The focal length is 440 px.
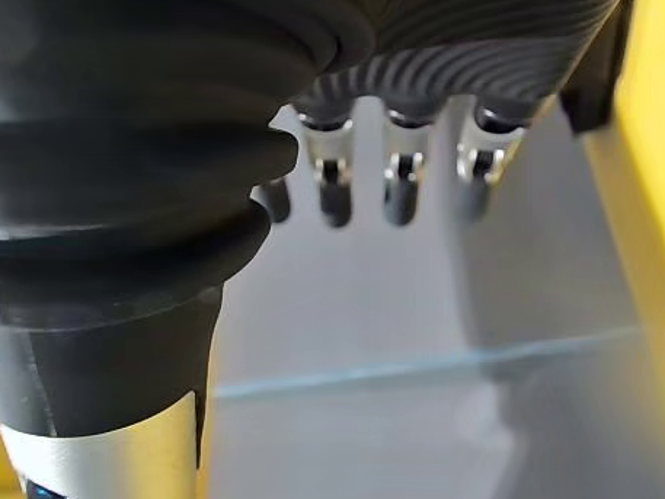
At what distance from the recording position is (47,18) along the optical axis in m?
0.042

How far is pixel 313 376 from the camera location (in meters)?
1.004

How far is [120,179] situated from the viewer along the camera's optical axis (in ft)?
0.185

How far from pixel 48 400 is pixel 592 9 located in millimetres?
115

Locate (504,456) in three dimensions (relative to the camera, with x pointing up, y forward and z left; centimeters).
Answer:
(-38.3, 80.1, -31.8)

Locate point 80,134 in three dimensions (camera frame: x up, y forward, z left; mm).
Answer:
(13, 52, 29)

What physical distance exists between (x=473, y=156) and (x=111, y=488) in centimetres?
15.5

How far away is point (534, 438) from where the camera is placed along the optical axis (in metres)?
0.792

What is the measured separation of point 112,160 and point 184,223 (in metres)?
0.016

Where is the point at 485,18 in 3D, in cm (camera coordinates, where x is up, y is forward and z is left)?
(4.1, 7.9, -2.7)

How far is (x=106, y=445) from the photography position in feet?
0.258

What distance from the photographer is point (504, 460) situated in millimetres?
799

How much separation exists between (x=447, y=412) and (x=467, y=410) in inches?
1.57

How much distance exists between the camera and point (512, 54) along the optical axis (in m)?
0.092

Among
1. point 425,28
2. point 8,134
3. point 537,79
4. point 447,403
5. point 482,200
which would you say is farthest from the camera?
point 447,403

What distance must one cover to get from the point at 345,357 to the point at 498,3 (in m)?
0.959

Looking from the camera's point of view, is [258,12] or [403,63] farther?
[403,63]

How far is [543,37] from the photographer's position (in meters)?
0.087

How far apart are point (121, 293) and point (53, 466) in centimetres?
4.2

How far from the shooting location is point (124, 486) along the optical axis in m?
0.084

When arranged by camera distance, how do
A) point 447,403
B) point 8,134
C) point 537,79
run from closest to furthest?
1. point 8,134
2. point 537,79
3. point 447,403

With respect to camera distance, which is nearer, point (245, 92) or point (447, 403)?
point (245, 92)

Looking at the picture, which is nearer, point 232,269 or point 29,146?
point 29,146
